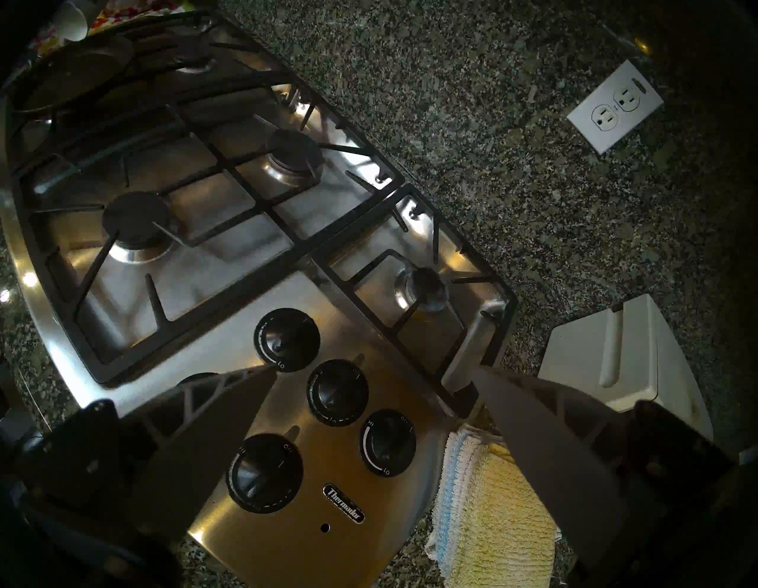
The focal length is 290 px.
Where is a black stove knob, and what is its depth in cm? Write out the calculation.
Location: (388, 437)
Opposite edges: (387, 409), (387, 477)
Size in pixels = 477 − 409 = 68 px
Real size ≈ 6.8 cm
Distance = focal length × real size / size in pixels = 290 × 6.8 / 68 = 29.0 cm
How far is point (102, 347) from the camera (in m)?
0.23
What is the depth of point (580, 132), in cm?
33.3
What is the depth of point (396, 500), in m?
0.28
